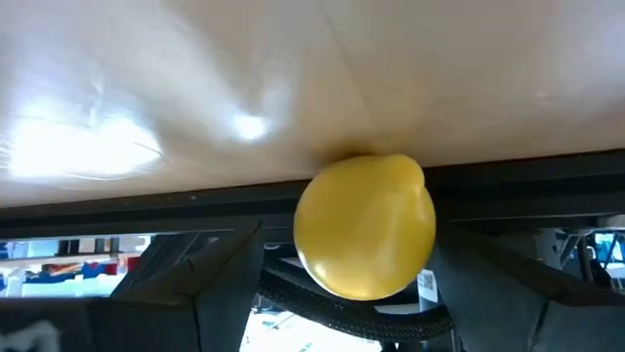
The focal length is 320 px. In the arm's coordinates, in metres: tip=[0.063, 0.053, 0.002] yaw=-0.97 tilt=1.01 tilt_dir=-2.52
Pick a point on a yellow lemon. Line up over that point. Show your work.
Yellow lemon: at (366, 238)
Spot straight below the gripper: (341, 157)
Offset right in the image: about 0.005 m
Offset up in the image: about 0.014 m (as if seen from straight overhead; perspective puts the point's pixel below the landing spot)
Image right, in the arm's axes = (cos(yaw), sin(yaw)) = (cos(-0.97), sin(-0.97)) = (0.565, -0.825)
Image up, in the arm's axes = (-sin(yaw), cos(yaw)) = (0.825, 0.565)
Move = offset right * image right + offset up * image up = 0.005 * (0.565, -0.825) + 0.014 * (0.825, 0.565) = (0.014, 0.004) m
Goal = tip + move = (0.063, 0.053) + (0.014, 0.004) = (0.077, 0.057) m
Length of the move = sqrt(0.014^2 + 0.004^2) = 0.015 m
Lined up to begin with (within 0.02 m)? 0.015 < 0.02, so yes
